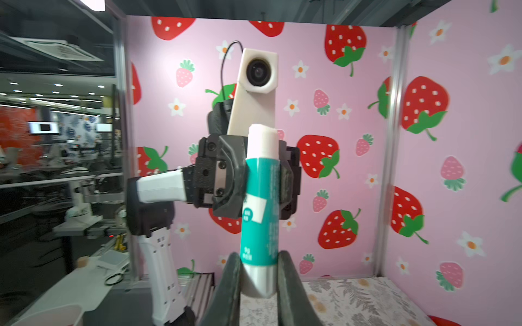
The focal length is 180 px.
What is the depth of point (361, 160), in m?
0.77
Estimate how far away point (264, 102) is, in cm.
20.6
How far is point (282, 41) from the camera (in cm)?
69.2
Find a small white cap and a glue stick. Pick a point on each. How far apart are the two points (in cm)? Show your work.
Small white cap: at (263, 132), depth ~ 10.2 cm
Glue stick: at (260, 228), depth ~ 8.9 cm
Difference across the image ~ 4.5 cm
Depth difference = 10.2 - 8.9 = 1.3 cm
Straight-line distance = sqrt(difference across the image**2 + depth difference**2) = sqrt(4.5**2 + 1.3**2) = 4.7 cm
